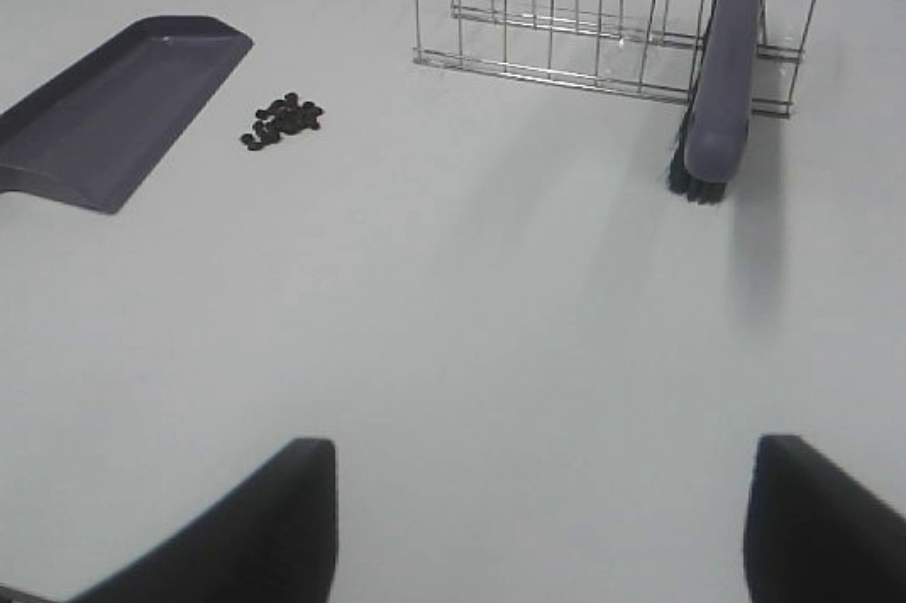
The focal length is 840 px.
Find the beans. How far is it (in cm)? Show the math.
Location: (285, 121)
Edges: (251, 129), (317, 106)
Size in pixels = √((317 - 251)² + (129 - 106)²) = 70 px
Actual size ≈ 5.0 cm
Distance = focal length × actual size / size in pixels = 840 × 5.0 / 70 = 60.0 cm
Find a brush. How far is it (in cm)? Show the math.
Location: (718, 66)
Edges: (699, 66), (751, 80)
Size in pixels = √((751 - 699)² + (80 - 66)²) = 54 px
Actual size ≈ 3.2 cm
Distance = focal length × actual size / size in pixels = 840 × 3.2 / 54 = 49.8 cm
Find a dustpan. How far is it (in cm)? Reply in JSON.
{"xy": [104, 109], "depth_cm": 61.5}
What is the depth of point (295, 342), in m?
0.469
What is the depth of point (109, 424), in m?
0.431
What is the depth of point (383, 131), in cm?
61.0
